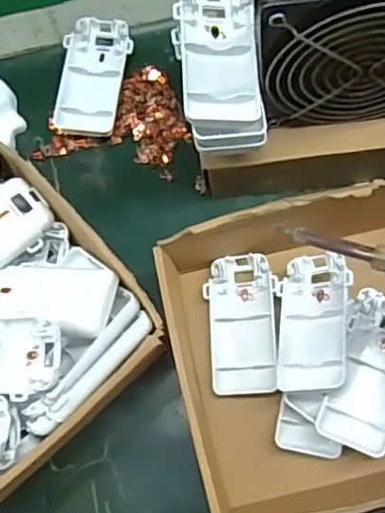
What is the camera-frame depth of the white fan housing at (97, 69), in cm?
45.3
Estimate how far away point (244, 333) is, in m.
0.40
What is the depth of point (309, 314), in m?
0.37
